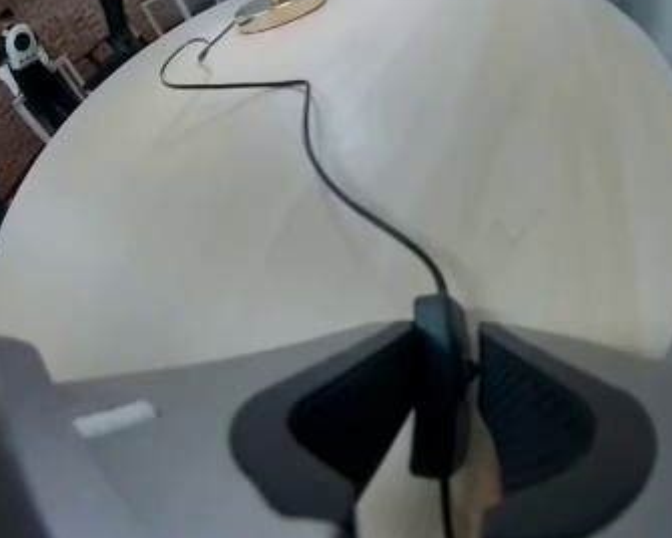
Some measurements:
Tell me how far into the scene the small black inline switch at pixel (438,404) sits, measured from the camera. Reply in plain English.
Maybe 0.107 m.

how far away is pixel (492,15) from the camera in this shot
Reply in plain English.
It's 0.213 m away.

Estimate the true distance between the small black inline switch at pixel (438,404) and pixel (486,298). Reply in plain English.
They're about 0.047 m apart.

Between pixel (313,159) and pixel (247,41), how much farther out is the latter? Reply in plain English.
The gap is 0.181 m.

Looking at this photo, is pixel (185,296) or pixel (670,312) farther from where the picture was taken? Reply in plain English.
Pixel (185,296) is further.

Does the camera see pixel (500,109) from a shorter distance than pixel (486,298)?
no

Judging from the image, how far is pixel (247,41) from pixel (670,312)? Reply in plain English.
Straight line: 0.523 m.

